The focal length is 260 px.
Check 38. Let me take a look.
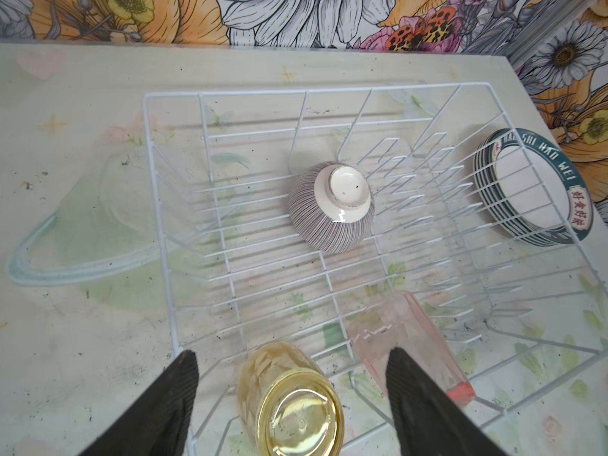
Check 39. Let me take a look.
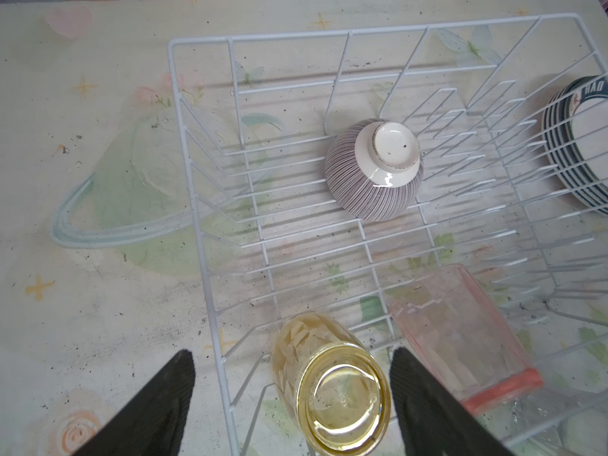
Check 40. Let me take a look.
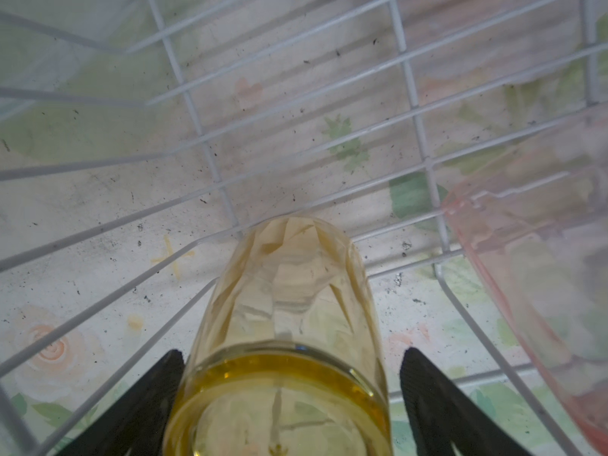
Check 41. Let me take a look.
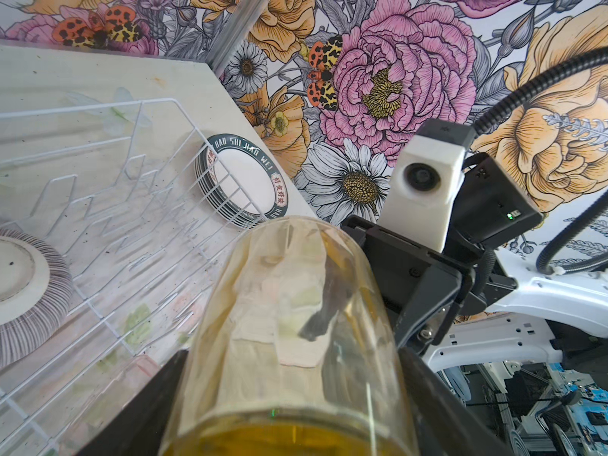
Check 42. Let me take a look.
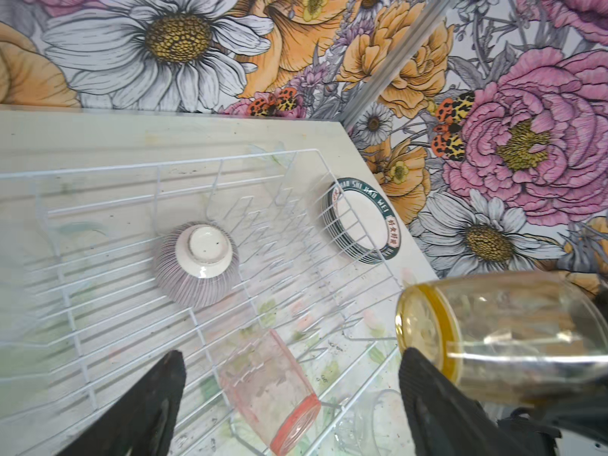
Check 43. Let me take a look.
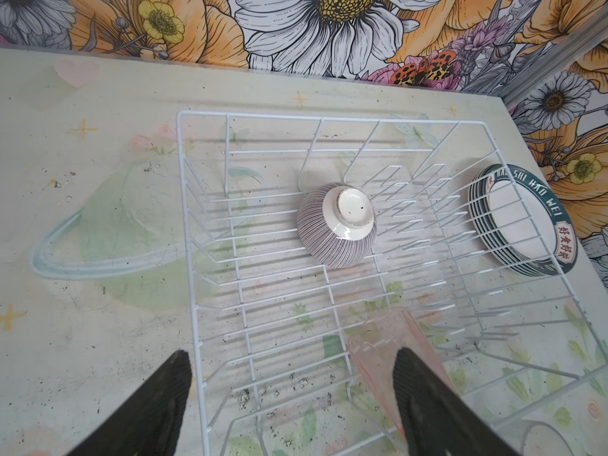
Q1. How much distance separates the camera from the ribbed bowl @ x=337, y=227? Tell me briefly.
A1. Around 0.308 m.

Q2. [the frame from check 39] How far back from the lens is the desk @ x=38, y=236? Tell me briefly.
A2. 0.251 m or so.

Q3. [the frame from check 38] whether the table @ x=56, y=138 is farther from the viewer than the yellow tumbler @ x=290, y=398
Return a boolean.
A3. true

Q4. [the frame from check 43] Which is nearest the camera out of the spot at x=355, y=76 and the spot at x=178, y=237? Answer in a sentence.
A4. It's the spot at x=178, y=237.

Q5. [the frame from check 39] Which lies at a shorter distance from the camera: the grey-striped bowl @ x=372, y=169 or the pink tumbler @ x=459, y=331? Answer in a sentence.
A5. It's the pink tumbler.

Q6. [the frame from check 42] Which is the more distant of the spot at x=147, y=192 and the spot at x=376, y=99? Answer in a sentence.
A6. The spot at x=376, y=99 is further.

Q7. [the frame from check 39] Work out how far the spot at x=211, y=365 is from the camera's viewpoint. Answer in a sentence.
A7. That's 0.258 m.

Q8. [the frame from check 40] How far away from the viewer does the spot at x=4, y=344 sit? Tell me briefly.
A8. 0.207 m from the camera.

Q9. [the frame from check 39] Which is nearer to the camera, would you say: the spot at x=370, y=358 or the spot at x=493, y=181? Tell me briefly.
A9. Going with the spot at x=370, y=358.

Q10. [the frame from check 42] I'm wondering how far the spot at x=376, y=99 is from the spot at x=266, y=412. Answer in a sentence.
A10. I'd say 0.812 m.

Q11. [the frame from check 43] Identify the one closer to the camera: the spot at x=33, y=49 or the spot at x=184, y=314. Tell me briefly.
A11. the spot at x=184, y=314

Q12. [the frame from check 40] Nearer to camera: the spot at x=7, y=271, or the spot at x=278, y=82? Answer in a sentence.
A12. The nearer one is the spot at x=278, y=82.

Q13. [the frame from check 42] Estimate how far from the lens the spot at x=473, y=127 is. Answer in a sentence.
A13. The depth is 0.641 m.

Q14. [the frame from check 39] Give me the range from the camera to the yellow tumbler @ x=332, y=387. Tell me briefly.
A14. 0.166 m, roughly.

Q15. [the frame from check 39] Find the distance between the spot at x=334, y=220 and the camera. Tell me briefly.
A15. Looks like 0.314 m.

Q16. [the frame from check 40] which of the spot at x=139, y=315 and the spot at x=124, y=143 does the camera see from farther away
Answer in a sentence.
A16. It would be the spot at x=139, y=315.

